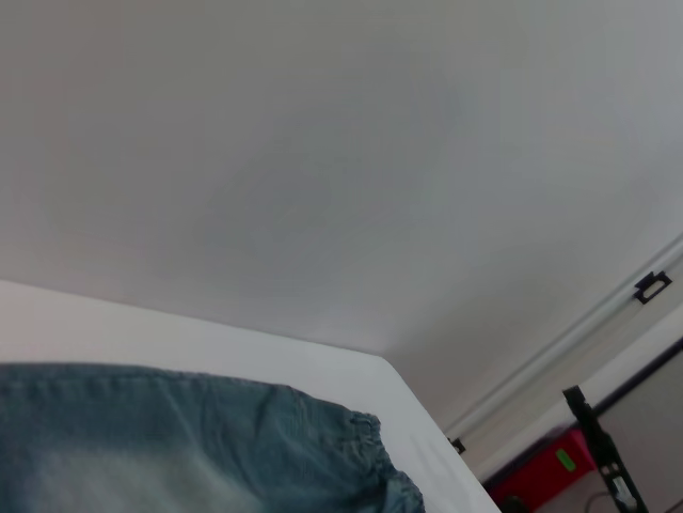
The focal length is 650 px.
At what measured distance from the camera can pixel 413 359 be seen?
102.6 cm

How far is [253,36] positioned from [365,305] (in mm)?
439

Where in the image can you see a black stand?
[602,448]

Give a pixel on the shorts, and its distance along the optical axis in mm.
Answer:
(183, 438), 460 mm

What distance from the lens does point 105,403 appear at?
426mm

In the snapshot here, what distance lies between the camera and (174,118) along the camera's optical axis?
1.384 feet

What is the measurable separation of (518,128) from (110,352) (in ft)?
1.47

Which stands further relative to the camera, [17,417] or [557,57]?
[557,57]

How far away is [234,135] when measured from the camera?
462 millimetres

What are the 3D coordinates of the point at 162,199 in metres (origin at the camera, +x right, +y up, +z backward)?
(-0.125, 0.043, -0.473)

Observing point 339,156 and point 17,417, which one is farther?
point 339,156

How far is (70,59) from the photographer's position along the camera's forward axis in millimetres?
354

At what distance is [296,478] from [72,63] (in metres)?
0.35

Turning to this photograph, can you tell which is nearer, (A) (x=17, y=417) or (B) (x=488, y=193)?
(A) (x=17, y=417)

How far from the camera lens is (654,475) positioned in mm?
2401

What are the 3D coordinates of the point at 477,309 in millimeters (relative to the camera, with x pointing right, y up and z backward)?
(221, -79, -1007)

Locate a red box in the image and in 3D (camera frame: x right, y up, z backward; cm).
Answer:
[545,470], at (80.9, -81.2, -251.3)

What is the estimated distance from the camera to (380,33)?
0.47m

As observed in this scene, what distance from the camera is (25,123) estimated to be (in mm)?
371

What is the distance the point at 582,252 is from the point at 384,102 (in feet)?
2.21
